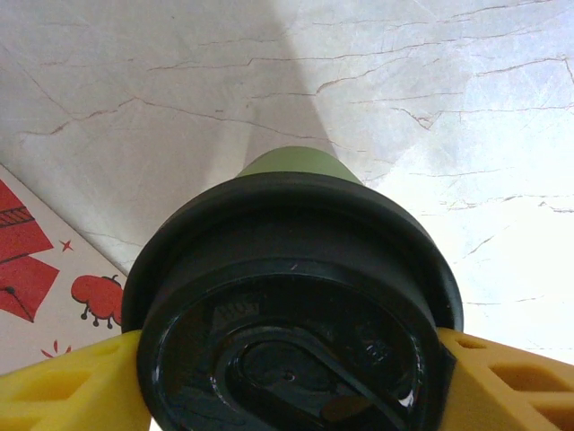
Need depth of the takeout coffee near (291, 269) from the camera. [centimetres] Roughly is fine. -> 7 centimetres.
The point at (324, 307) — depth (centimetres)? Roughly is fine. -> 7 centimetres.
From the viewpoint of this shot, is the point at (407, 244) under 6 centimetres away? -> No.
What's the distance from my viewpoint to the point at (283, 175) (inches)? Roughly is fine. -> 3 inches.
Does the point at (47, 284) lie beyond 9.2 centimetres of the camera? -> Yes.
